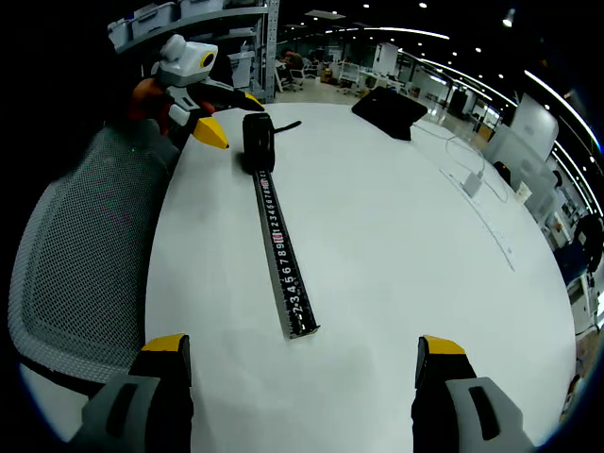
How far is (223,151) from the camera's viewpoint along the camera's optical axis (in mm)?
315

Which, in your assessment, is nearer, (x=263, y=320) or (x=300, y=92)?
(x=263, y=320)

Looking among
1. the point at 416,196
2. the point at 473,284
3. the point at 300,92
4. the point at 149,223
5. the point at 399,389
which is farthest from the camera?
the point at 300,92

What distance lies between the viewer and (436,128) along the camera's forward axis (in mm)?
596

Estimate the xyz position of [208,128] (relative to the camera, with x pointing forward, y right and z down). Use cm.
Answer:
(17.1, -10.1, -11.7)

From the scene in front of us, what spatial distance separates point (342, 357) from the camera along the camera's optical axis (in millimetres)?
150

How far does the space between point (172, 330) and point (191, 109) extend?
227mm

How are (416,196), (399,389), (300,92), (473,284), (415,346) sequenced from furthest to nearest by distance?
(300,92), (416,196), (473,284), (415,346), (399,389)

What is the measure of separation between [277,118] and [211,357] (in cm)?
48.6

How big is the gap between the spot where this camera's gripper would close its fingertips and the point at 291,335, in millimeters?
35

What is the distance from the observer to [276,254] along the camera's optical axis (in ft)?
0.632

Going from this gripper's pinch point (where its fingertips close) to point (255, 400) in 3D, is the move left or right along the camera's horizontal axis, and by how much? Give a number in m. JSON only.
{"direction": "left", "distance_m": 0.043}

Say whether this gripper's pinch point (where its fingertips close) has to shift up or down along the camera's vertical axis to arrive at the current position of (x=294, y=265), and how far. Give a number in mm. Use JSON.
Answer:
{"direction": "up", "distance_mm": 37}

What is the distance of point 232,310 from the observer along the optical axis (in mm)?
166

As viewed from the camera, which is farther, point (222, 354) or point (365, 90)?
point (365, 90)

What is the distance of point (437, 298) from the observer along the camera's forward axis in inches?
7.33

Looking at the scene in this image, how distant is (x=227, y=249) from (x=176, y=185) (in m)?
0.164

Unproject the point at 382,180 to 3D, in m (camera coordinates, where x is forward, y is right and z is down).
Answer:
(0.299, 0.129, -0.096)

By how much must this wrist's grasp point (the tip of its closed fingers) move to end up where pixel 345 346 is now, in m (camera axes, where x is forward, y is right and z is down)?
(0.030, 0.033, 0.033)

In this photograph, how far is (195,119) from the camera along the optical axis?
162 mm

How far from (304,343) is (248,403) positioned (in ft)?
0.241

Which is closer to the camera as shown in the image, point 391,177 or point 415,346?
point 415,346

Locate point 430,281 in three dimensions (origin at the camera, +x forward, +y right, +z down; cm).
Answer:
(19.9, 15.0, 5.0)

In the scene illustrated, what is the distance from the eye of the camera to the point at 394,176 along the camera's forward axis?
1.022 feet

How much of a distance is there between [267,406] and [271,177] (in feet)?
0.868

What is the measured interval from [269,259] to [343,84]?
4742mm

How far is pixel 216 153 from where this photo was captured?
12.28 inches
